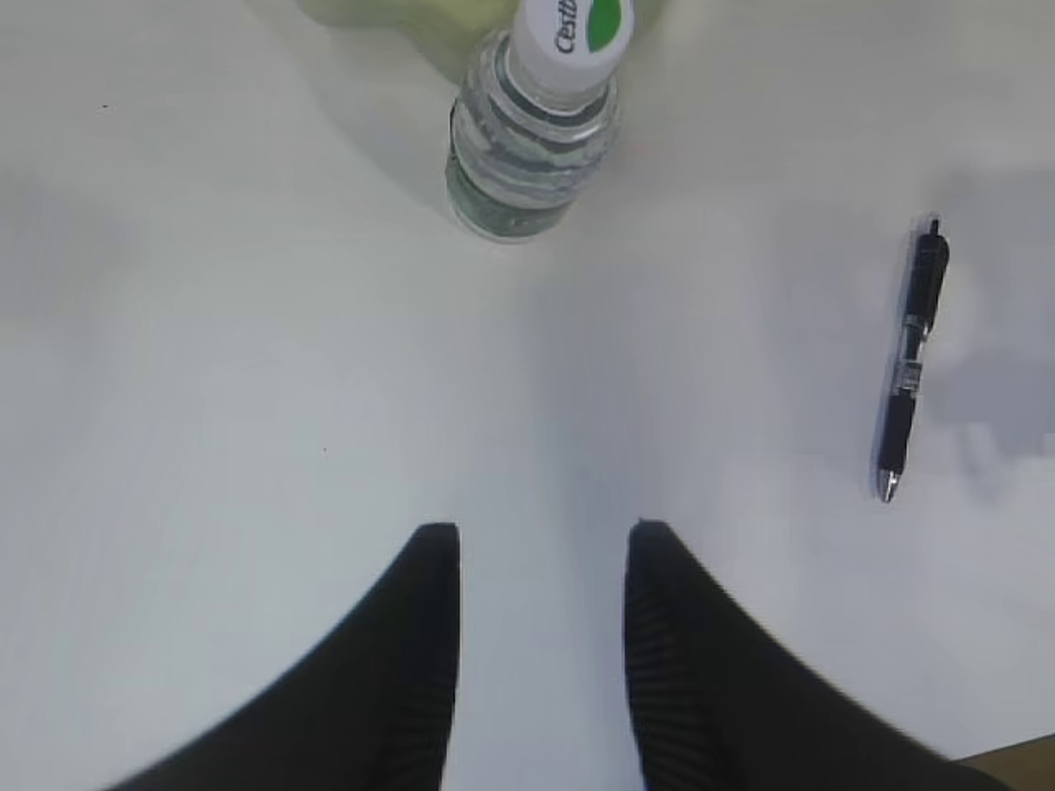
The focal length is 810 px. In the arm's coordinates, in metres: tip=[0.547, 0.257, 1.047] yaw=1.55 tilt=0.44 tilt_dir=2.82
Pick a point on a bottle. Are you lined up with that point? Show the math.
Bottle: at (536, 106)
Where the gripper would land: (457, 470)
Offset right in the image ~ 0.016 m
Offset up in the image ~ 0.123 m
Image right, in the arm's axes = (cos(yaw), sin(yaw)) = (cos(1.55), sin(1.55)) = (0.021, 1.000)
Image up, in the arm's axes = (-sin(yaw), cos(yaw)) = (-1.000, 0.021)
Move = offset right * image right + offset up * image up = 0.016 * (0.021, 1.000) + 0.123 * (-1.000, 0.021) = (-0.123, 0.019) m
Target = tip + move = (0.547, 0.257) + (-0.123, 0.019) = (0.424, 0.276) m
Length of the move = sqrt((-0.123)**2 + 0.019**2) = 0.124 m
Lined up (within 0.02 m)? 0.124 >= 0.02, so no
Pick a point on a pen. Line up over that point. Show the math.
Pen: at (932, 248)
Where the gripper would land: (457, 470)
Offset right in the image ~ 0.242 m
Offset up in the image ~ 0.114 m
Image right, in the arm's axes = (cos(yaw), sin(yaw)) = (cos(1.55), sin(1.55)) = (0.021, 1.000)
Image up, in the arm's axes = (-sin(yaw), cos(yaw)) = (-1.000, 0.021)
Move = offset right * image right + offset up * image up = 0.242 * (0.021, 1.000) + 0.114 * (-1.000, 0.021) = (-0.109, 0.244) m
Target = tip + move = (0.547, 0.257) + (-0.109, 0.244) = (0.438, 0.501) m
Length of the move = sqrt((-0.109)**2 + 0.244**2) = 0.267 m
Already lined up (within 0.02 m)? 0.267 >= 0.02, so no
